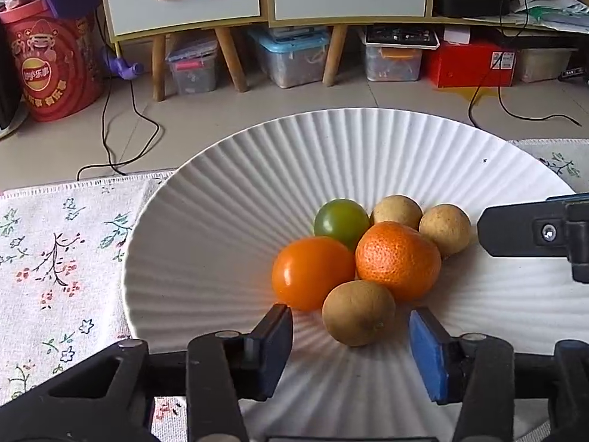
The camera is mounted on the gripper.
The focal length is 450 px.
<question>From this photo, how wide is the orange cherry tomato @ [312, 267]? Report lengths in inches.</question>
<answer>I'd say 1.3in.</answer>
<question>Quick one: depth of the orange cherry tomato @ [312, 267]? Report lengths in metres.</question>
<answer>The depth is 0.172m.</answer>
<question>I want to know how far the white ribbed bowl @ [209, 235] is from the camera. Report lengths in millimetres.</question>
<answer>The depth is 193mm.</answer>
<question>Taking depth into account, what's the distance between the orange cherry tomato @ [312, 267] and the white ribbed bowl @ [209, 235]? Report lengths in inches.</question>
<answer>Approximately 2.1in.</answer>
